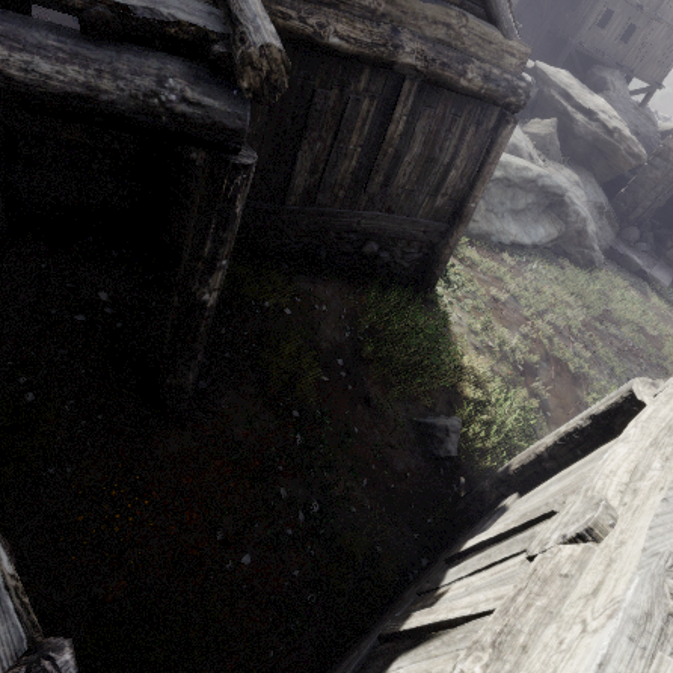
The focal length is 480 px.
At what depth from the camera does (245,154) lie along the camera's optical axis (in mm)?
4029

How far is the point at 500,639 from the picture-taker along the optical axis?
2054mm

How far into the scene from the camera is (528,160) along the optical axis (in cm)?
1633

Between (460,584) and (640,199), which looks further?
(640,199)

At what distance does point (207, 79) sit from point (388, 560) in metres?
5.61

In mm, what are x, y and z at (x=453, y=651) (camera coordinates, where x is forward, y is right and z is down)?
(2791, 661, 1772)

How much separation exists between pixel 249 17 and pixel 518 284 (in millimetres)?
10328

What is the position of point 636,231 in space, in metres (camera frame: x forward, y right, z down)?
(20.53, 12.91, -4.54)

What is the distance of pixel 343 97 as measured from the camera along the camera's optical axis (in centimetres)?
610

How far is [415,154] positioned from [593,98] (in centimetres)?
1854

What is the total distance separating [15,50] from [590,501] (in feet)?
14.2

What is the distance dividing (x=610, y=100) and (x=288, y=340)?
1012 inches

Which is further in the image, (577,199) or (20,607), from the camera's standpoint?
(577,199)

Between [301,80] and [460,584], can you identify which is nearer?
[460,584]

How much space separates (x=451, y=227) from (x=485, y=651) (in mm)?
7346

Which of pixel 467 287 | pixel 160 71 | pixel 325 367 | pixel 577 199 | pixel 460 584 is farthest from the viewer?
pixel 577 199

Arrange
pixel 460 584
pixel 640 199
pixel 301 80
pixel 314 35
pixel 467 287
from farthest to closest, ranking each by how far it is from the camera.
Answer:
pixel 640 199 > pixel 467 287 > pixel 301 80 > pixel 314 35 > pixel 460 584

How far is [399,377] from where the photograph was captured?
7.07 m

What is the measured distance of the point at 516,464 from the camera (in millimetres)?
5919

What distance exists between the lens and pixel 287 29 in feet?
17.2

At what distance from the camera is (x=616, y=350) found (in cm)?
1234

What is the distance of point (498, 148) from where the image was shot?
753 cm

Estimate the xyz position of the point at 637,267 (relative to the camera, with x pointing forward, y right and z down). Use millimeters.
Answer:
(18829, 11864, -2725)
